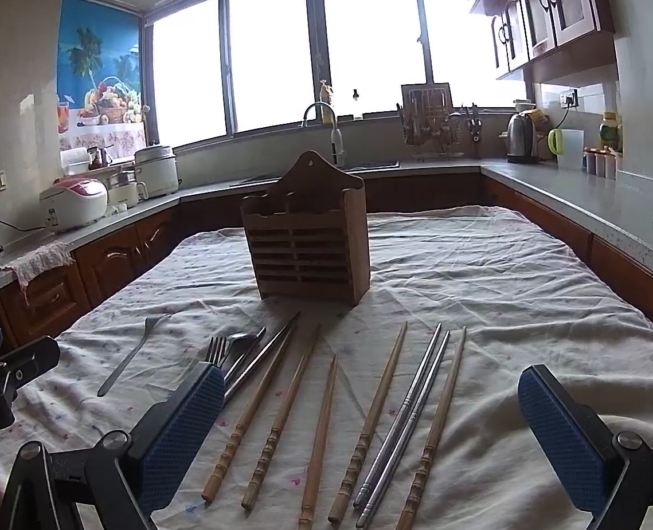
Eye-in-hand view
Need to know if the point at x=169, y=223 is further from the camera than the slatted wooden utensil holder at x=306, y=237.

Yes

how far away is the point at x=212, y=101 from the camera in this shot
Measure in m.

2.212

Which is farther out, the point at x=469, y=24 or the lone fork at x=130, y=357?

point at x=469, y=24

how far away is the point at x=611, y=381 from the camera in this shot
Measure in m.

0.193

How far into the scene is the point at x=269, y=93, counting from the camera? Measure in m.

2.144

